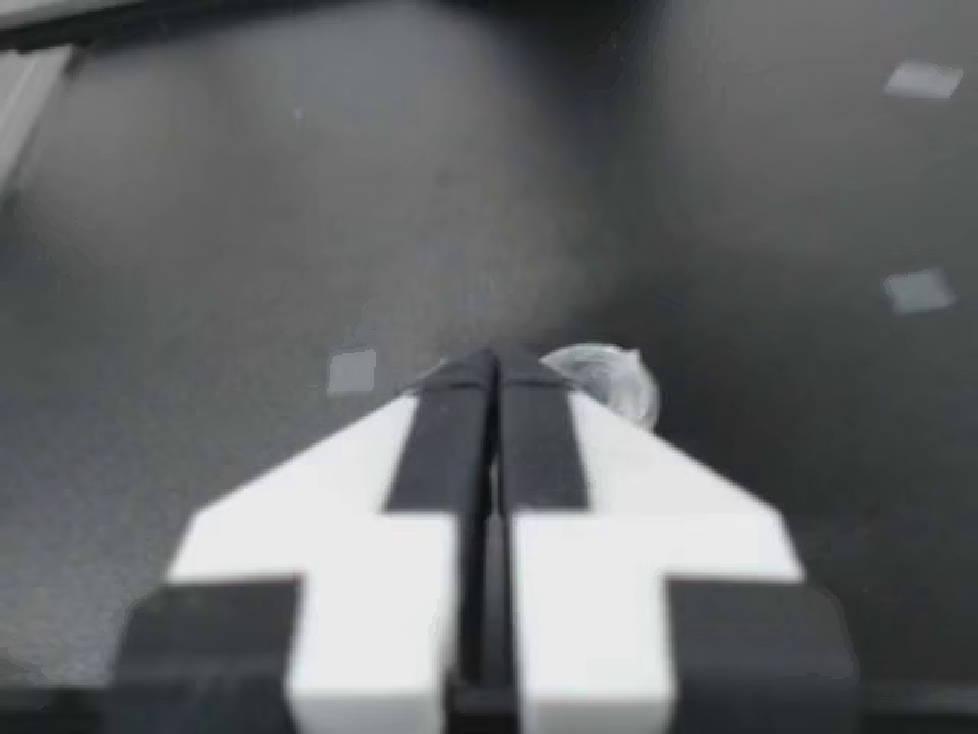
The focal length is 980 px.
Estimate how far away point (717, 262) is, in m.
0.387
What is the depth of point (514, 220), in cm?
42.9
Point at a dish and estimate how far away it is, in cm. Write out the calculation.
Location: (610, 375)
Edges: (568, 345), (659, 402)
Size in pixels = √((659 - 568)² + (402 - 345)²) = 107 px
Actual size ≈ 3.8 cm
Depth = focal length × actual size / size in pixels = 980 × 3.8 / 107 = 34.8 cm
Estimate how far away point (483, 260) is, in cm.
41.5
